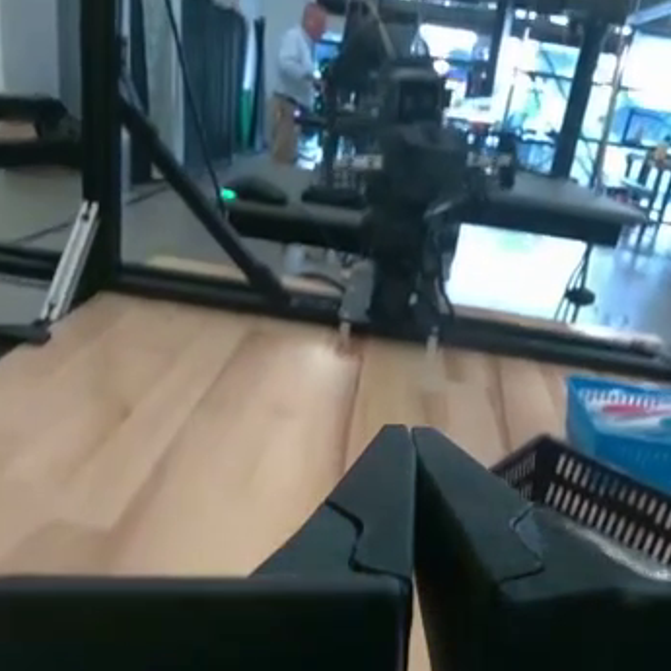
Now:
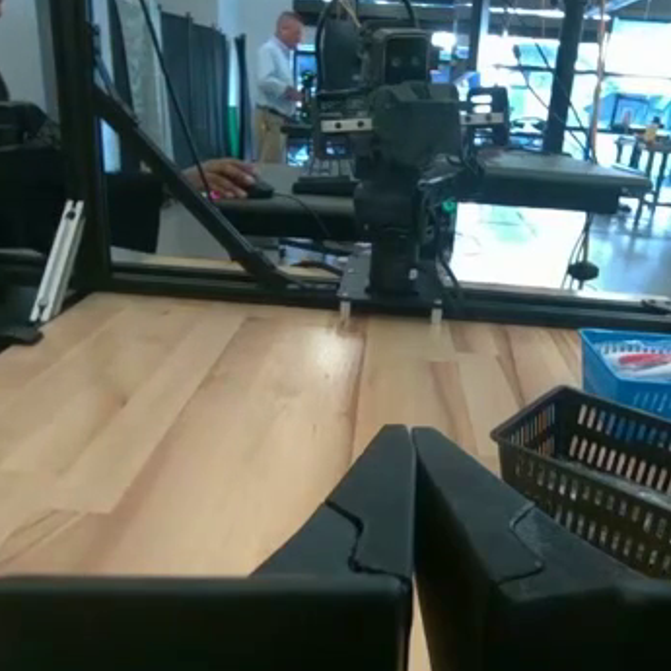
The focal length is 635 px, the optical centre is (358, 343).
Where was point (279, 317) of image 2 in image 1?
[279, 333]
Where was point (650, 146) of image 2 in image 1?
[660, 164]
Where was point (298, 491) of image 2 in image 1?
[287, 518]
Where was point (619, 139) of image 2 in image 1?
[630, 153]
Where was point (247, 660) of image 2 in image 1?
on the gripper
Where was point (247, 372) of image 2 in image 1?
[246, 389]
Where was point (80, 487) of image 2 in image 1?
[83, 500]
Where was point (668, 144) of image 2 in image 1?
out of view
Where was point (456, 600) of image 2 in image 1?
on the gripper
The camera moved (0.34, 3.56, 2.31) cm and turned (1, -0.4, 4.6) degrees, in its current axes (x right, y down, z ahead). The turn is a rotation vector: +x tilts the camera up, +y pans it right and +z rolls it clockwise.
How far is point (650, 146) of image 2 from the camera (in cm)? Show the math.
Match in image 1: (660, 164)
Lens distortion: small
Without the rotation = (660, 164) rotated by (-1, 0.4, -4.6) degrees = (649, 152)
Disparity in y = 152 - 146 = 6 px, too small to triangulate
Estimated depth ≈ 414.8 cm
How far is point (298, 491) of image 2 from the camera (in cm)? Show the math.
Match in image 1: (287, 518)
Lens distortion: small
Without the rotation = (287, 518) rotated by (-1, 0.4, -4.6) degrees = (306, 535)
Disparity in y = 535 - 491 = 44 px
Pixels from centre = 535 - 343 = 192 px
Depth = (focal length · move down - pixels from centre · move ahead) / disparity = (635 · 3.56 - 192 · 2.31) / 44 = (2260.6 - 443.52) / 44 = 1817.08 / 44 = 41.3 cm
